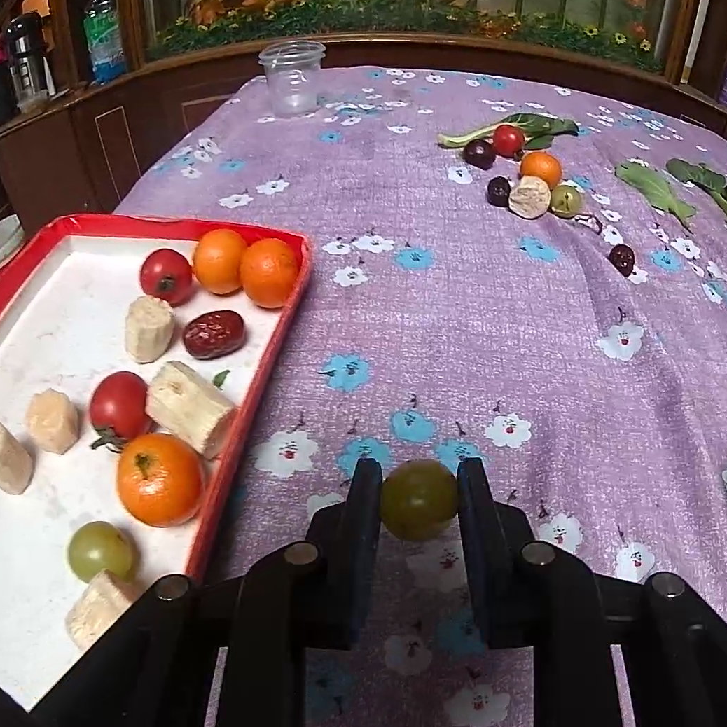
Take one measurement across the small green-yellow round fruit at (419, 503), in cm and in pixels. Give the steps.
Actual span ≈ 2.4 cm
Edges: (419, 459), (419, 541)
Span in the image = 541 - 459 = 82 px
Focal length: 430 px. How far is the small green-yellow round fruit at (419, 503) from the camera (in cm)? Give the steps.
Depth = focal length * actual span / span in the image = 430 * 2.4 / 82 = 12.6 cm
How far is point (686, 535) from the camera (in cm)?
15.4
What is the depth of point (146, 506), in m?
0.121
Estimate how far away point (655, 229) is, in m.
0.314
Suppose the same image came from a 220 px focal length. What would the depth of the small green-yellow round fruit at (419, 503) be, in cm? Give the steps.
Depth = focal length * actual span / span in the image = 220 * 2.4 / 82 = 6.4 cm
